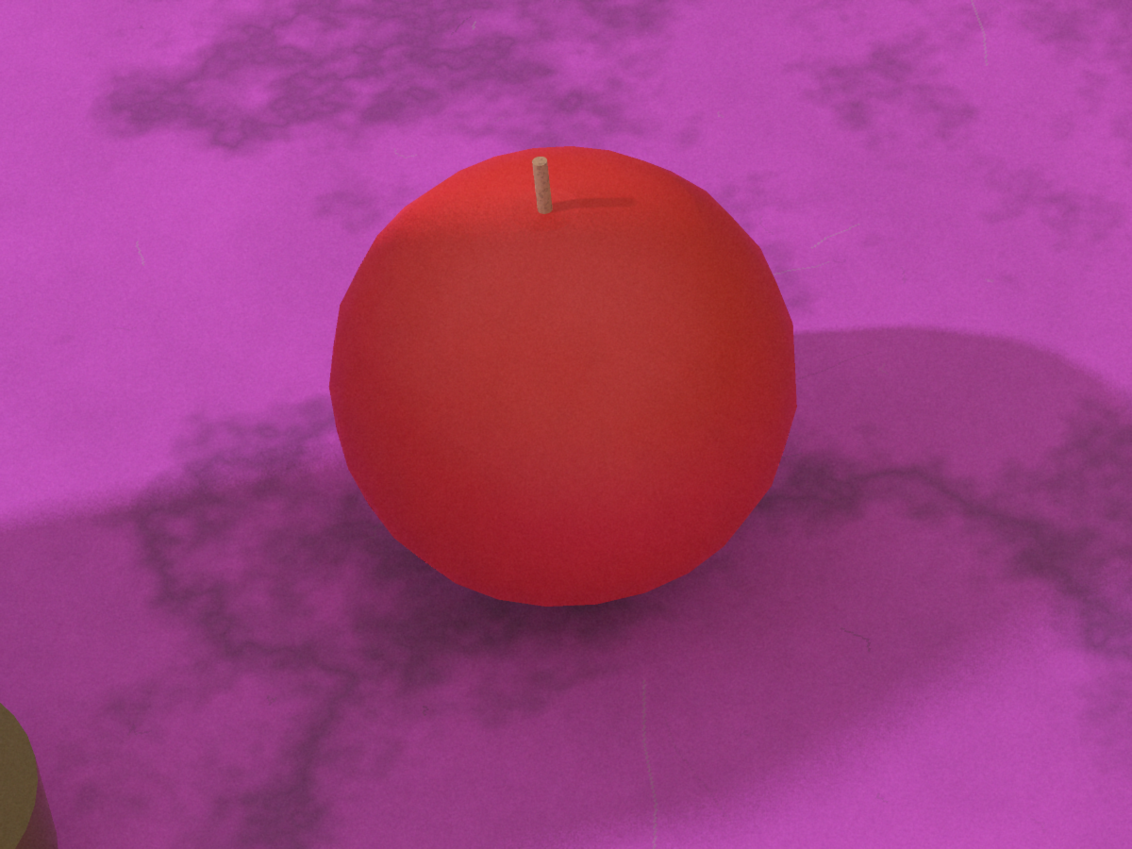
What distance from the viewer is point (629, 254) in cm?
56.3

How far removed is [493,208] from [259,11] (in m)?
0.193

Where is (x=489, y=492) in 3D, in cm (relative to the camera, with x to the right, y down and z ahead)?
(-1.3, 1.1, 56.2)

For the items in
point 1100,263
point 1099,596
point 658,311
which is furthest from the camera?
point 1100,263

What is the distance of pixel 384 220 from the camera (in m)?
0.691

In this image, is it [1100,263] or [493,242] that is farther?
[1100,263]

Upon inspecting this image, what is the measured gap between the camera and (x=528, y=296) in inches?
21.98

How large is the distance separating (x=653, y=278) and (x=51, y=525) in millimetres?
137

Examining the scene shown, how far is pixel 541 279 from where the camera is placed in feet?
1.836

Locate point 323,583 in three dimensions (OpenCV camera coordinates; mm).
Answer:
(-44, 29, 615)

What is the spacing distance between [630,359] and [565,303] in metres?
0.014

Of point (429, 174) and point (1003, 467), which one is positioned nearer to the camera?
point (1003, 467)

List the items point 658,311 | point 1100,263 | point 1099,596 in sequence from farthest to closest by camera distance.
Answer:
point 1100,263
point 1099,596
point 658,311

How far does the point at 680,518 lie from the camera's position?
1.867 ft

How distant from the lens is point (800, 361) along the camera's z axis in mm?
649

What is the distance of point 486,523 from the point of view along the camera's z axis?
56.6 cm

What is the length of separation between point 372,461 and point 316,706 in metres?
0.048

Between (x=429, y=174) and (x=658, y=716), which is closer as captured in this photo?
(x=658, y=716)

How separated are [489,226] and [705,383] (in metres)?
0.045

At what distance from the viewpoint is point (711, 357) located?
1.846 feet

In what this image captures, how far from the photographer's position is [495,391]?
21.91 inches

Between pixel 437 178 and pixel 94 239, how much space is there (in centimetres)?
7.1

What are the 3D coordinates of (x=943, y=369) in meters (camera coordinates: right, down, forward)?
(0.071, -0.010, 0.644)
